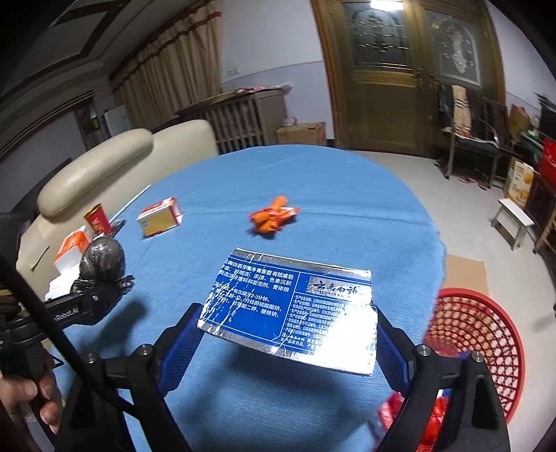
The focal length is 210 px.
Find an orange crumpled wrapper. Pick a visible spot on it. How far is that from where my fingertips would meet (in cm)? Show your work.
Where the fingertips would meet: pixel (283, 304), depth ≈ 12.9 cm
Orange crumpled wrapper: pixel (275, 217), depth ≈ 30.6 cm
Ahead = object depth - fingertip depth = 30.6 - 12.9 = 17.7 cm
Right of the fingertips ≈ -1.0 cm
Down from the fingertips ≈ -7.6 cm
Distance = sqrt(ahead^2 + right^2 + down^2) = sqrt(17.7^2 + (-1.0)^2 + (-7.6)^2) = 19.3 cm
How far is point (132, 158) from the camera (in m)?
0.607
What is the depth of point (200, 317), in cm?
9.9
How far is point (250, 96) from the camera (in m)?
1.650
